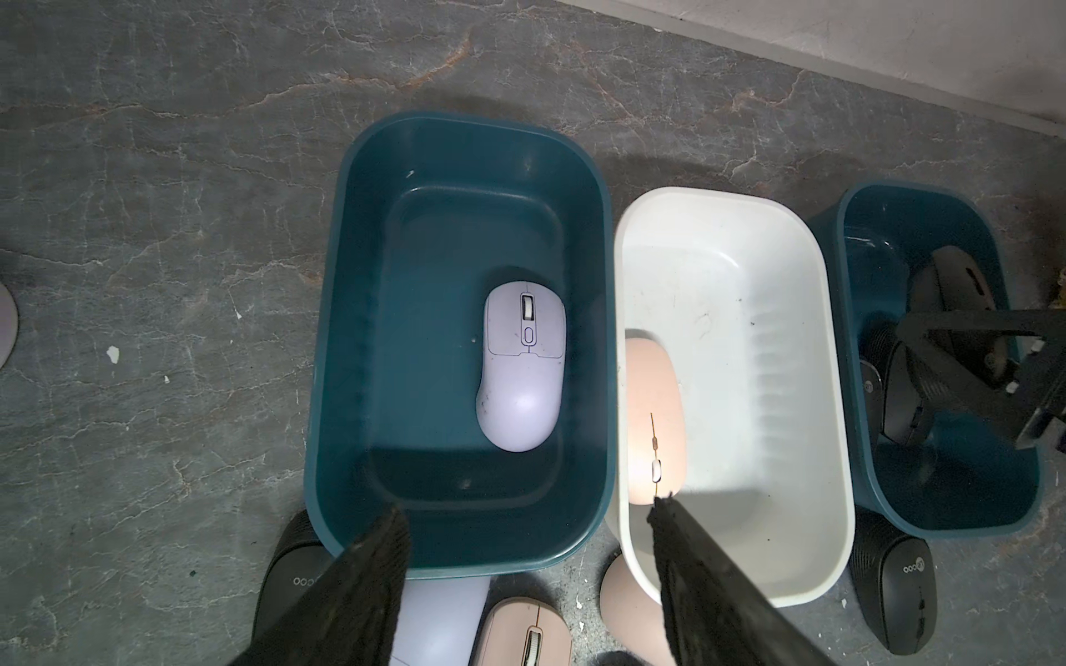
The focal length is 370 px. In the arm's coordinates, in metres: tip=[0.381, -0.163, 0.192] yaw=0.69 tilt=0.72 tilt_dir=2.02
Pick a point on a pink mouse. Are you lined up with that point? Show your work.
Pink mouse: pixel (658, 426)
Spot straight below the gripper: (483, 453)
Error right in the image ≈ 0.121 m
Error up in the image ≈ 0.016 m
Image right, in the arm's axes = (cos(yaw), sin(yaw)) = (cos(0.69), sin(0.69)) = (0.771, 0.637)
Image up, in the arm's axes = (-sin(yaw), cos(yaw)) = (-0.637, 0.771)
Move = error right × image right + error up × image up = 0.121 × (0.771, 0.637) + 0.016 × (-0.637, 0.771) = (0.083, 0.089) m
Goal = tip + move = (0.381, -0.163) + (0.083, 0.089) = (0.464, -0.074) m
Length of the move = √(0.083² + 0.089²) = 0.122 m
Lined up (within 0.02 m)? 0.122 ≥ 0.02, so no
